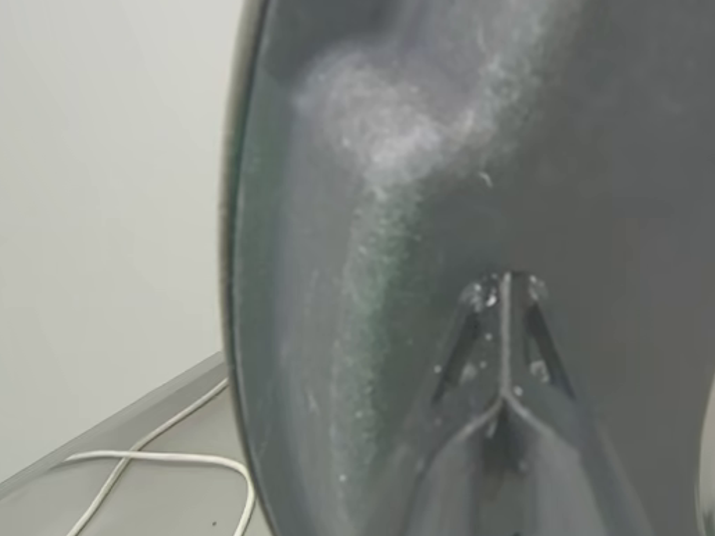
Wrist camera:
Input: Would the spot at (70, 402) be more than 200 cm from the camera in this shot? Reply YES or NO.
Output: NO
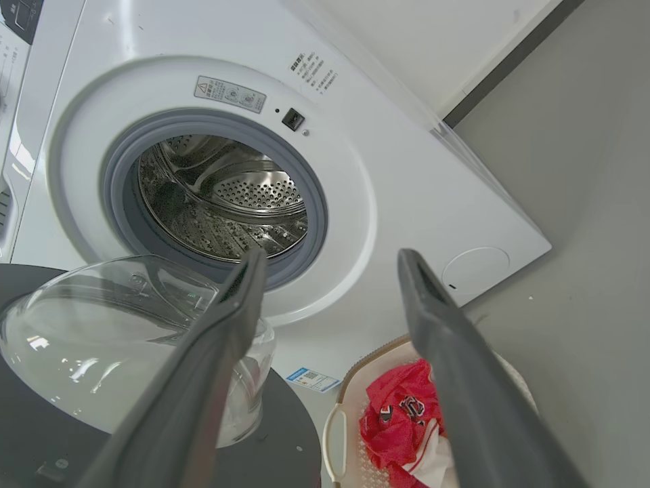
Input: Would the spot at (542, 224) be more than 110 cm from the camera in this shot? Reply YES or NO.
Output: NO
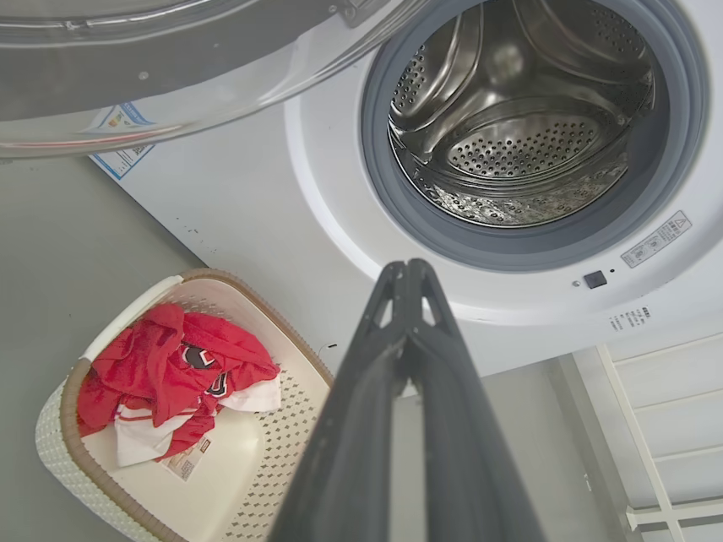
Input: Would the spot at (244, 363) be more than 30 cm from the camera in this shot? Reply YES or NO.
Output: YES
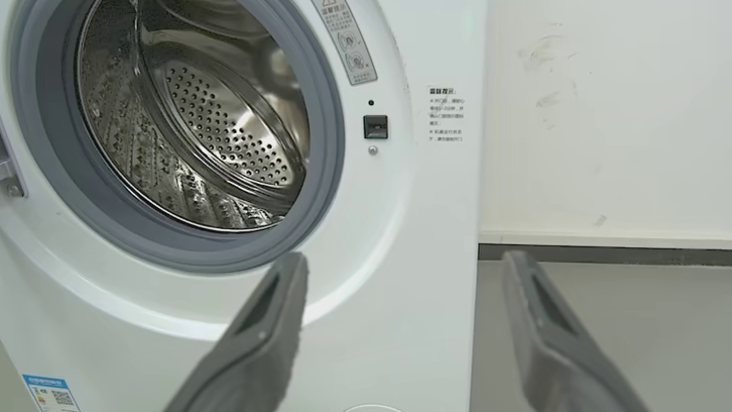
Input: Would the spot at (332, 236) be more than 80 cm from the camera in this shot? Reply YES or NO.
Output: NO
